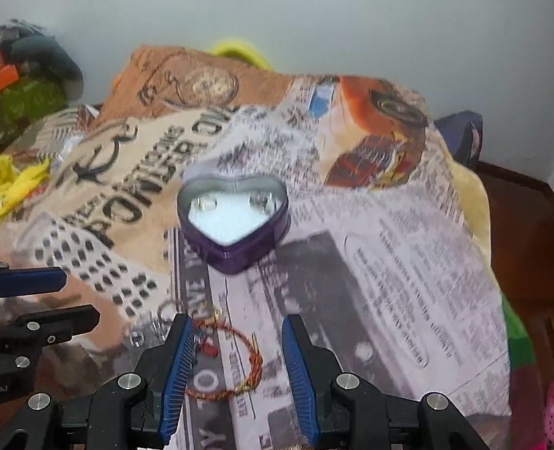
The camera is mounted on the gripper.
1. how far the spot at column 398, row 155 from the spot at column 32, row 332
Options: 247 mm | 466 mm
466 mm
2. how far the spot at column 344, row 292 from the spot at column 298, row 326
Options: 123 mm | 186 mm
123 mm
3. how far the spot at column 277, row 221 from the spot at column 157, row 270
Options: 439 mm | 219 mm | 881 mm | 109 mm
109 mm
